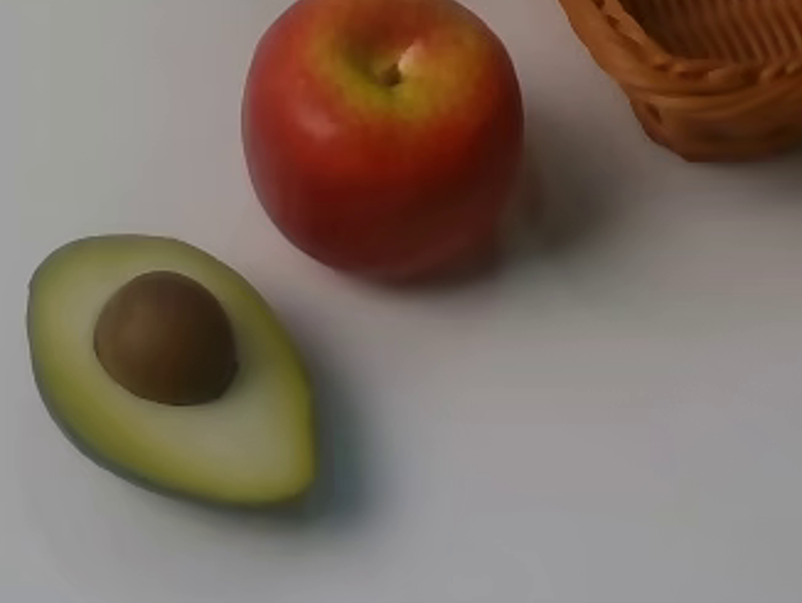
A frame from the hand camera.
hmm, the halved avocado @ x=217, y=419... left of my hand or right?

Left.

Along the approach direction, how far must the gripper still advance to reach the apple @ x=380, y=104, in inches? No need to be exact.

~10in.

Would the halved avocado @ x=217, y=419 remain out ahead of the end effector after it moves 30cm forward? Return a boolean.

False

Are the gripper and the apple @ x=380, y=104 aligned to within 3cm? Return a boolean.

False

